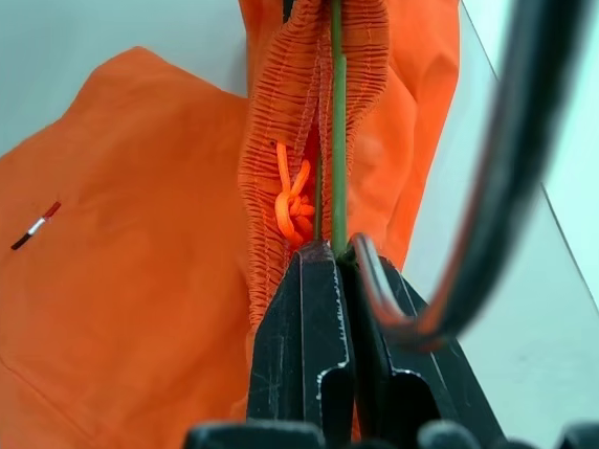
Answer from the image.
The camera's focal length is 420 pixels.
Question: Locate a knotted drawstring with one point. (Use "can't see it" if it's out of view.)
Answer: (289,206)

